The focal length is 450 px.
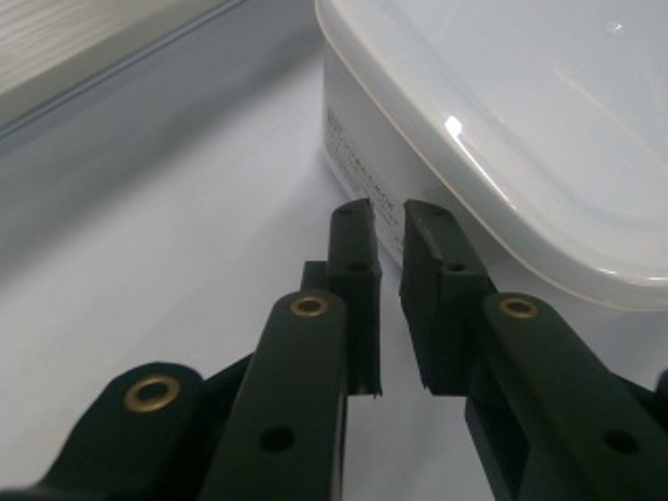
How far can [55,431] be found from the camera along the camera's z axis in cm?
11.5

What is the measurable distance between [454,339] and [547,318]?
0.017 meters

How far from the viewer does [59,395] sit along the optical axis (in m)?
0.118

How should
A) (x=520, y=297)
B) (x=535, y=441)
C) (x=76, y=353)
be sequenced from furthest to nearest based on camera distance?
(x=76, y=353)
(x=520, y=297)
(x=535, y=441)

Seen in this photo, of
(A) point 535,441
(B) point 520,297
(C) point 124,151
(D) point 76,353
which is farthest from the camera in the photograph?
(C) point 124,151

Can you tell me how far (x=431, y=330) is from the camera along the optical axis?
3.22 inches

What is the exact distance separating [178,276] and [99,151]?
0.054 m

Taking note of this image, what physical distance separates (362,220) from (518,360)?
0.165ft

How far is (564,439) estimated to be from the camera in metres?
0.050

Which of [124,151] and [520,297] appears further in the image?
[124,151]

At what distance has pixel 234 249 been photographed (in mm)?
141

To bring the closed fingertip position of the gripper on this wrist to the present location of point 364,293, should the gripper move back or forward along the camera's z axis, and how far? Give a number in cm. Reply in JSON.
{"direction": "back", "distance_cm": 2.9}

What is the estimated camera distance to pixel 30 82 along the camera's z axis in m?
0.145

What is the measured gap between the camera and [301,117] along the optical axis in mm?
166

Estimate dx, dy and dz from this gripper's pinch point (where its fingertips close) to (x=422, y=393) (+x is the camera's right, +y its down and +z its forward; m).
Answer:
(0.009, 0.034, 0.013)

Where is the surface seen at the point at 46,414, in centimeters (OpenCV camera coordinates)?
(-7.2, 4.1, 11.6)

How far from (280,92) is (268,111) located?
1.0 centimetres

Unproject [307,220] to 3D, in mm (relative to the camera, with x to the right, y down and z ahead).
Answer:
(-8, -10, 147)

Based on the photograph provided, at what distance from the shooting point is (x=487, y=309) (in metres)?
0.074

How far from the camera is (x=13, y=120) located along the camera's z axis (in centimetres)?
14.8

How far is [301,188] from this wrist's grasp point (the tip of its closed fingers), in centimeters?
5.5

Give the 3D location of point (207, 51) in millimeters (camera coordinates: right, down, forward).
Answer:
(-49, -77, 177)

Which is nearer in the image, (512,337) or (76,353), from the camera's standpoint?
(512,337)

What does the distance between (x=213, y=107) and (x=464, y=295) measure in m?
0.124

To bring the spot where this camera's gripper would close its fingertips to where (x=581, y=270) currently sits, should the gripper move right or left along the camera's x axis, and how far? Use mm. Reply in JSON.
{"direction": "right", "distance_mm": 24}

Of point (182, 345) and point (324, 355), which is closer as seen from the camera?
point (324, 355)
